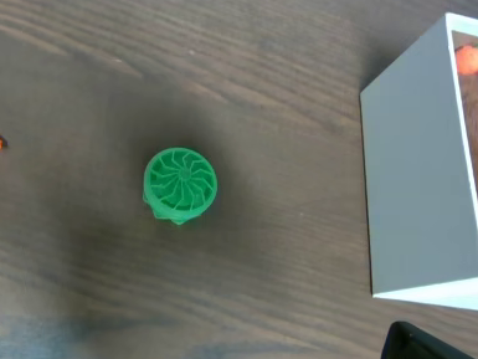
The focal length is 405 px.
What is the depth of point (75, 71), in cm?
31.9
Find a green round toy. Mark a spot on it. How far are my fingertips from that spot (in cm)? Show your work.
Where the fingertips would meet: pixel (180, 343), depth ≈ 9.5 cm
Green round toy: pixel (180, 184), depth ≈ 27.8 cm
Forward = object depth - fingertip depth = 27.8 - 9.5 = 18.3 cm
Right of the fingertips ≈ -0.2 cm
Down from the fingertips ≈ -4.5 cm
Distance = √(forward² + right² + down²) = √(18.3² + (-0.2)² + (-4.5)²) = 18.8 cm
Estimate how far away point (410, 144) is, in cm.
29.1
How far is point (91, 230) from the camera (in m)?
0.28
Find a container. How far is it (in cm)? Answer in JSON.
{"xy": [423, 189], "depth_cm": 27.0}
